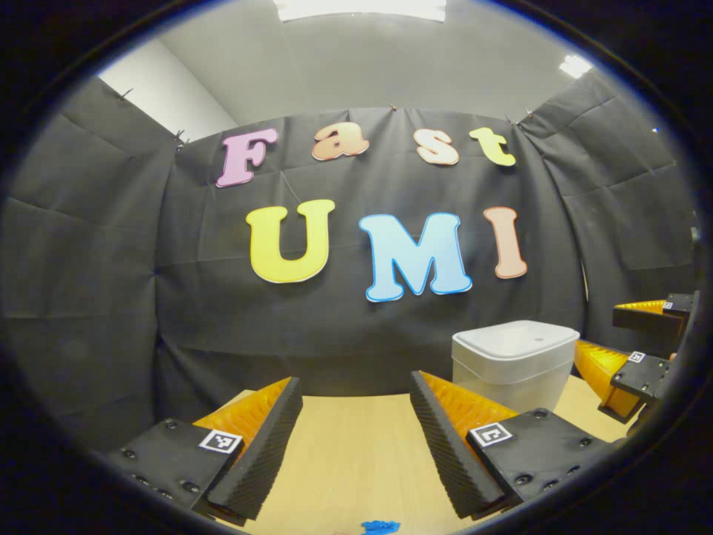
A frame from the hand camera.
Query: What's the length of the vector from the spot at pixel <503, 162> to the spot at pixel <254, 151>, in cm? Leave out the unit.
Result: 118.9
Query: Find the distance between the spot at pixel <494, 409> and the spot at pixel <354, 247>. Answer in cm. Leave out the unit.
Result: 74.3
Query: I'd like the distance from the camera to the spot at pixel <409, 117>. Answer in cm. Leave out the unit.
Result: 93.5
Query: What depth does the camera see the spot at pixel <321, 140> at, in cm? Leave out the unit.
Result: 92.9
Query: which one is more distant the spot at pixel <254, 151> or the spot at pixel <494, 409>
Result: spot at pixel <254, 151>
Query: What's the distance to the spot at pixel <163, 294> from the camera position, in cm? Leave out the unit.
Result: 80.9
